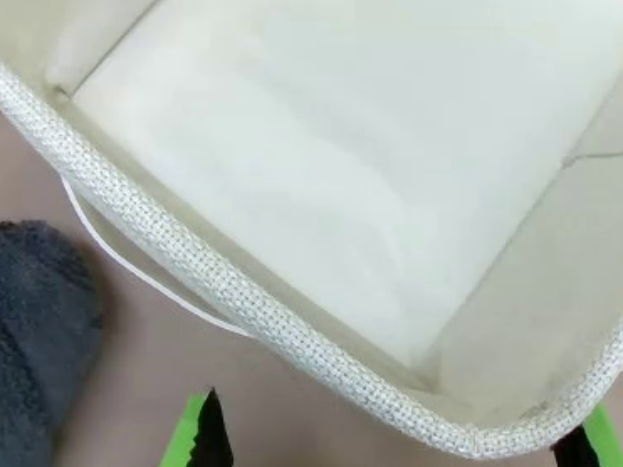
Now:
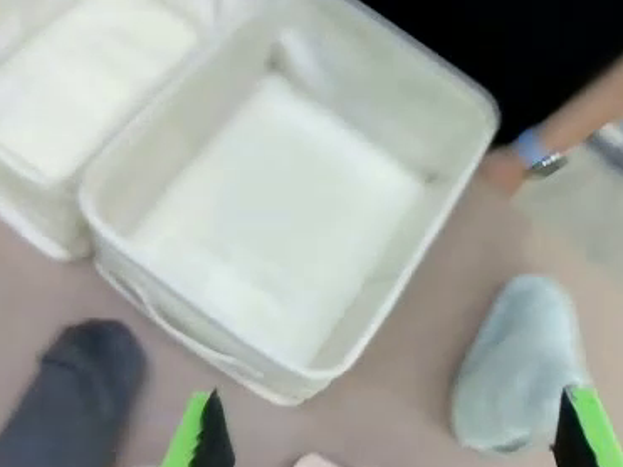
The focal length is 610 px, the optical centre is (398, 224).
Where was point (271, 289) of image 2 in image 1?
[385, 170]
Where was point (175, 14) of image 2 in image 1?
out of view
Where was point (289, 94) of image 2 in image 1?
out of view
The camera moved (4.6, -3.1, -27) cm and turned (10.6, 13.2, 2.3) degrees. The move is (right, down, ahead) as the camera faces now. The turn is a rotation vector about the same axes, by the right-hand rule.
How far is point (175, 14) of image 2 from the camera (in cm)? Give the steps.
Match in image 1: out of view, so can't triangulate
Depth by eye: about 58.1 cm
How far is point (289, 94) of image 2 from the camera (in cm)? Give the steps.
Match in image 1: out of view, so can't triangulate
Depth by eye: about 59.7 cm
